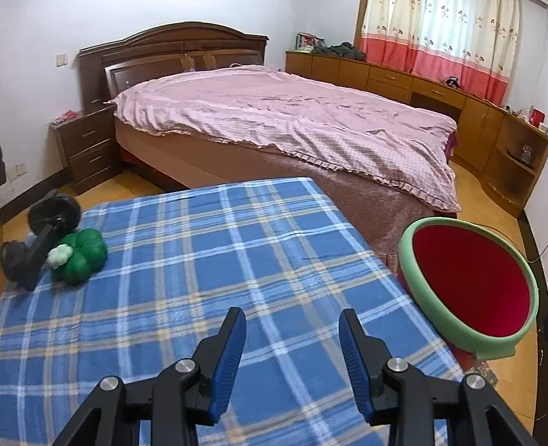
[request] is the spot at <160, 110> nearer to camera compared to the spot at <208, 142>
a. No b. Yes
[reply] a
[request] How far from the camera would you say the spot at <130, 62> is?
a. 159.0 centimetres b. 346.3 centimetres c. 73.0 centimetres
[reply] a
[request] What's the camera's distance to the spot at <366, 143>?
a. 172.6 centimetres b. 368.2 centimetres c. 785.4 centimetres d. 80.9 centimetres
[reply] d
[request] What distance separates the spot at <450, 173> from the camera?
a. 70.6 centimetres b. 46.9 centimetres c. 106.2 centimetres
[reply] a
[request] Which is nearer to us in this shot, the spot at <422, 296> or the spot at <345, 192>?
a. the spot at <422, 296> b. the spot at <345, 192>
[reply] a
